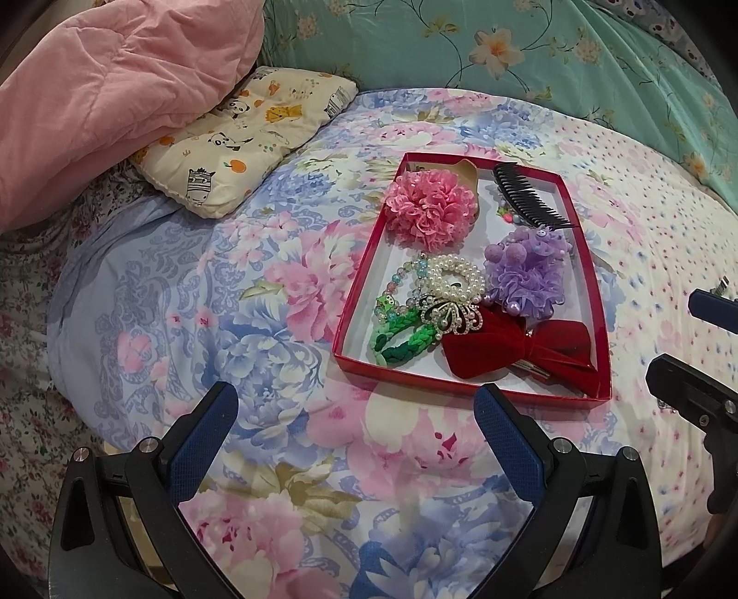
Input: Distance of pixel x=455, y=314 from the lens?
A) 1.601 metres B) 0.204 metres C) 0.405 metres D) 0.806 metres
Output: B) 0.204 metres
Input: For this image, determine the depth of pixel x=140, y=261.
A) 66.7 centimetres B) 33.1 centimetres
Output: B) 33.1 centimetres
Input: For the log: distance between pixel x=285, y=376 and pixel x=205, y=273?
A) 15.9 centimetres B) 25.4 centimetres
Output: A) 15.9 centimetres
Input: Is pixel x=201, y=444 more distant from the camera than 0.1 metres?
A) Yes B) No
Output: B) No
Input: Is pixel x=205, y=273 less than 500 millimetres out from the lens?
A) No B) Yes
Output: B) Yes
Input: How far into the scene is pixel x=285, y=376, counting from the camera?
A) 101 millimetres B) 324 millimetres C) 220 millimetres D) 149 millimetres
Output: C) 220 millimetres
